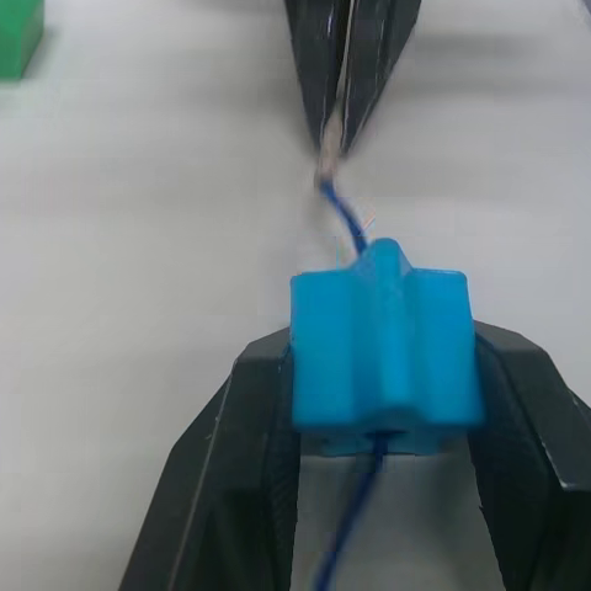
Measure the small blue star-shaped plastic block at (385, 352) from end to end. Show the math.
Real size ≈ 3.3 cm
Endpoints: (383, 239), (388, 431)
Apparent size = sqrt((388 - 383)^2 + (431 - 239)^2) = 192 px
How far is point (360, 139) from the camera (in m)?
0.137
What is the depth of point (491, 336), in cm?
7.8
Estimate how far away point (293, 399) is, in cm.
7.5
